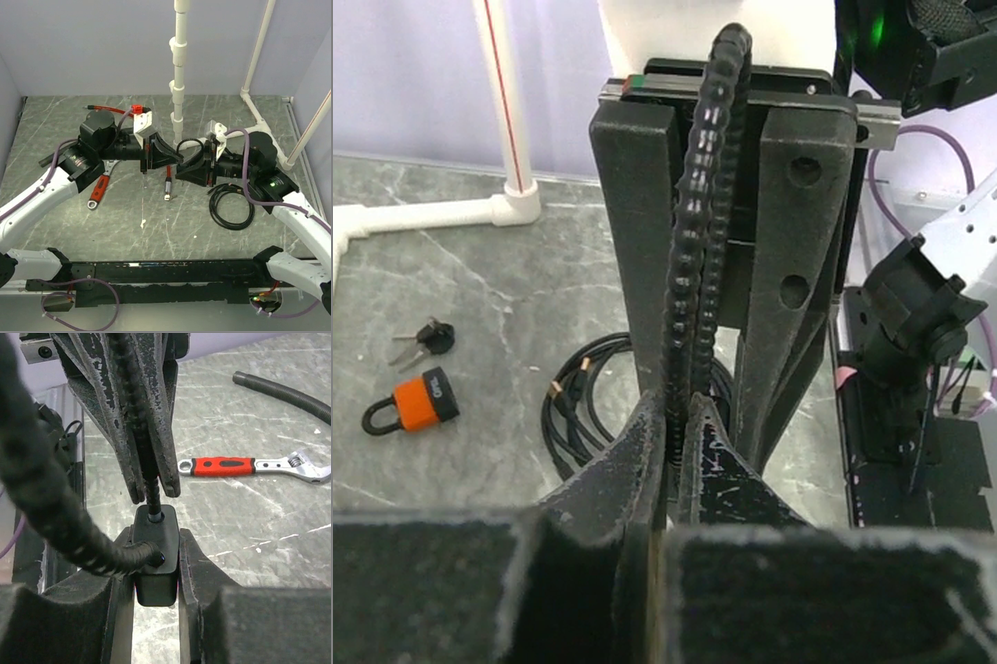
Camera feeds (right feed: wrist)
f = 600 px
In reality, the small orange padlock at pixel <421, 400> is 0.042m wide.
A ruler laid along the small orange padlock at pixel <421, 400> would read about 0.080m.
The estimated depth of the small orange padlock at pixel <421, 400> from the camera is 0.490m.
